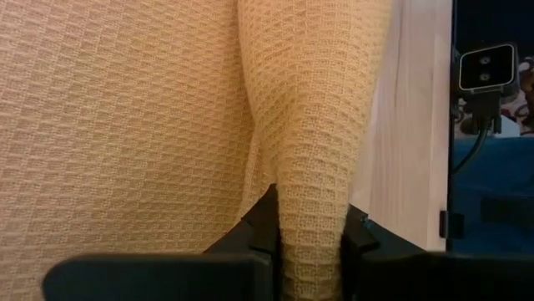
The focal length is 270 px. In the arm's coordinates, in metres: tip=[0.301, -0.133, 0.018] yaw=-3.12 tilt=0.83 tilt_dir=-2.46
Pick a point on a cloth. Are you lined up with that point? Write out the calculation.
Cloth: pixel (313, 150)
Spot straight below the gripper: (263, 198)
Gap right in the image ≈ -0.022 m, after correcting for the viewing angle (in raw pixels, the point is right of the landing spot)
Gap up in the image ≈ 0.015 m
Image right, in the arm's axes = (cos(yaw), sin(yaw)) = (cos(-3.12), sin(-3.12)) = (-1.000, -0.022)
Image up, in the arm's axes = (-sin(yaw), cos(yaw)) = (0.022, -1.000)
Move = gap right × image right + gap up × image up = -0.022 × (-1.000, -0.022) + 0.015 × (0.022, -1.000) = (0.022, -0.015) m
Target = tip + move = (0.301, -0.133) + (0.022, -0.015) = (0.323, -0.148) m
Distance to move = √(0.022² + (-0.015)²) = 0.027 m
Lined up (within 0.02 m)? 0.027 ≥ 0.02, so no
